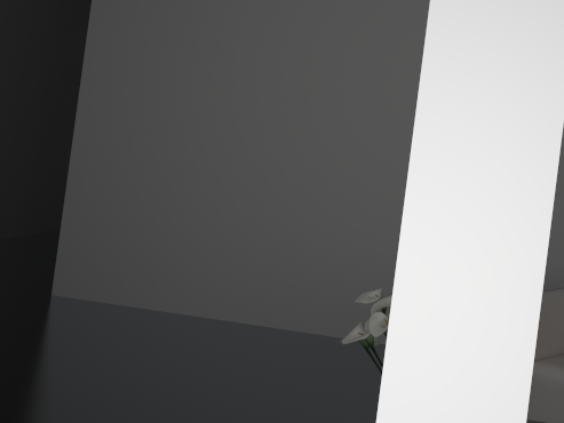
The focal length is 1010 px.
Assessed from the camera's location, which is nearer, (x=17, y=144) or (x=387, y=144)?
(x=387, y=144)

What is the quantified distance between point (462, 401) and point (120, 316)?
5.83m

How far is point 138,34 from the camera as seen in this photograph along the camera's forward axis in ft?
21.3

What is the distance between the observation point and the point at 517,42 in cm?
53

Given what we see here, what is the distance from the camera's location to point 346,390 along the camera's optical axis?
503 centimetres

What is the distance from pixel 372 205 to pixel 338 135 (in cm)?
48

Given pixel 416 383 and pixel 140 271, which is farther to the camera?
pixel 140 271

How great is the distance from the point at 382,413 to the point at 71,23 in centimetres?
955

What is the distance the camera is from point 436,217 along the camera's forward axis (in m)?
0.54

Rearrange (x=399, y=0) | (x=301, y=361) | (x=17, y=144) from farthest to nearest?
(x=17, y=144), (x=399, y=0), (x=301, y=361)

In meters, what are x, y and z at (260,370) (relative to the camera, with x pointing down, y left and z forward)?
(0.80, 0.10, 5.24)

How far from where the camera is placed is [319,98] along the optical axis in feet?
20.6

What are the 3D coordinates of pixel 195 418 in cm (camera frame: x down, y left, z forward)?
(85, 35, 429)

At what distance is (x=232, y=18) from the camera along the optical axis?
20.9 ft

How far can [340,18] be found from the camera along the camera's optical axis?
6.23 meters

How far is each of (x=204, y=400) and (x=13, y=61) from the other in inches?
197

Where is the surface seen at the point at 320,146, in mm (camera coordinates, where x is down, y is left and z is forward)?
(-404, -243, 6294)

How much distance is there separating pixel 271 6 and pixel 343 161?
3.56ft

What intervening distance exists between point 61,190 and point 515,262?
982cm

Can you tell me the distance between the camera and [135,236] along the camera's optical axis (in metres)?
6.56

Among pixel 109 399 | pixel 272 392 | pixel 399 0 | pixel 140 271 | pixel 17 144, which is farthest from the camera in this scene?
pixel 17 144

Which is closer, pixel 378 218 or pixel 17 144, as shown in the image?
pixel 378 218

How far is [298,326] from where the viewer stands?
6382 mm
